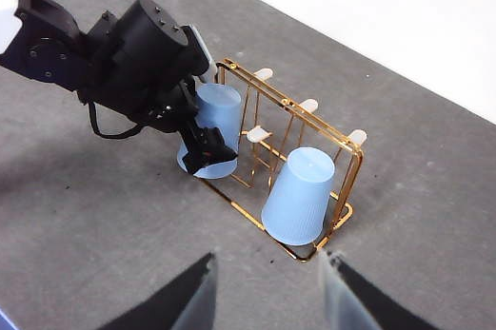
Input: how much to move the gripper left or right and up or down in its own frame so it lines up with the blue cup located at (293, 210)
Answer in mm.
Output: 20mm right / 140mm down
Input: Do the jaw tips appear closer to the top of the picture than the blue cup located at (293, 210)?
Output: no
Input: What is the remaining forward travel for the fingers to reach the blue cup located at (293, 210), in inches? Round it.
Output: 13in
